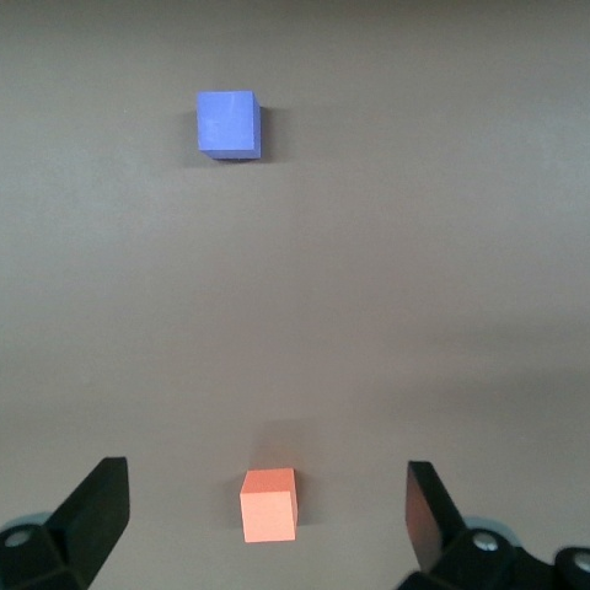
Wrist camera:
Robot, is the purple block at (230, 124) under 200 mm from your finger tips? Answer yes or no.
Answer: no
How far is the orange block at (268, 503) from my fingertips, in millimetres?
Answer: ~442 mm
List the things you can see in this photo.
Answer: A blue block, an orange block and two black gripper fingers are in view over a plain grey surface.
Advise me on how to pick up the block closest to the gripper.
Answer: Centre the open fingers around the block, close them gently on two opposite sides, and lift straight up.
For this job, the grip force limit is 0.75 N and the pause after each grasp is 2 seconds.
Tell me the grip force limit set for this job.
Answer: The grip force limit is 0.75 N.
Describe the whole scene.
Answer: Two small, plain blocks of different colours sit well apart on a bare greyish surface, each casting soft shadows. The dark fingers of a gripper reach in from the bottom corners, and nothing is held between them.
